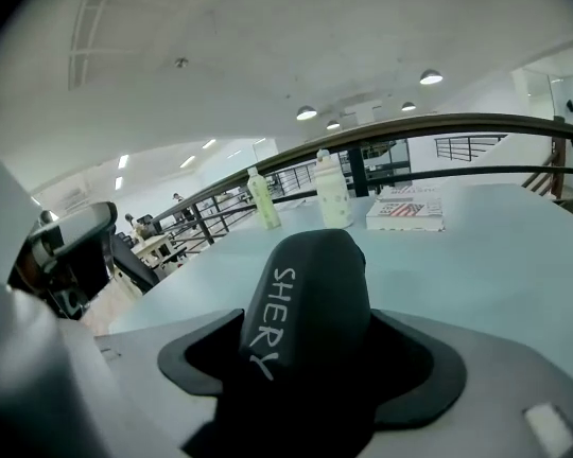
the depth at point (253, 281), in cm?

Approx. 32.3 centimetres

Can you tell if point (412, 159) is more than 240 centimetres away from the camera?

Yes

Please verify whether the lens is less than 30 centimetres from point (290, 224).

No

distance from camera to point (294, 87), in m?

Approx. 3.720 metres

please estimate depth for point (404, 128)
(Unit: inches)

Approx. 18.4 inches

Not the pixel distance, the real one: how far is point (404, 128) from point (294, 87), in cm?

Approx. 488.1 centimetres

